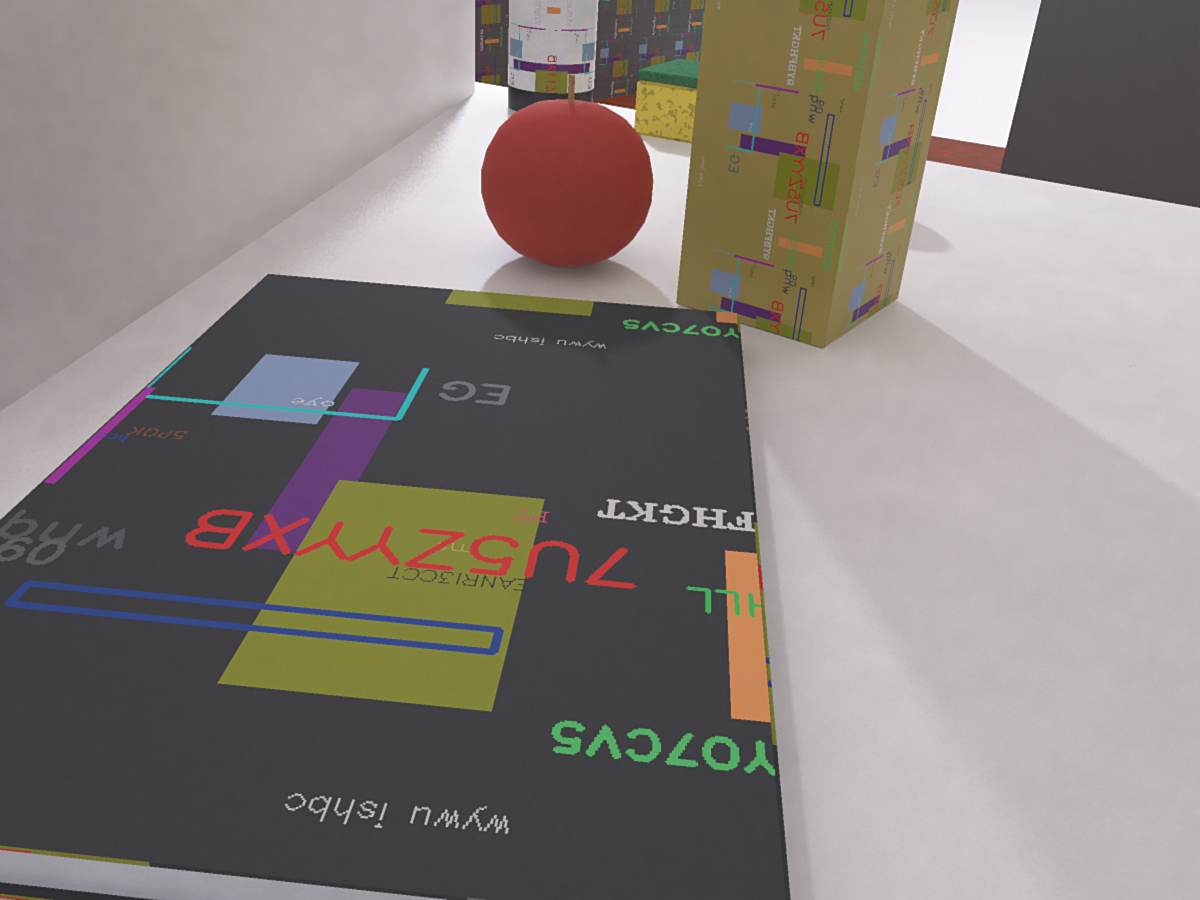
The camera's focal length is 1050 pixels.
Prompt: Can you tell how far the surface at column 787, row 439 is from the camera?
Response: 31.1 cm

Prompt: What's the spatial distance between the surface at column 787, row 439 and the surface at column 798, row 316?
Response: 7.8 cm

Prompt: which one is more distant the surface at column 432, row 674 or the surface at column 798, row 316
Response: The surface at column 798, row 316

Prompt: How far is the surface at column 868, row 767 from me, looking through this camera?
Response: 19.7 cm

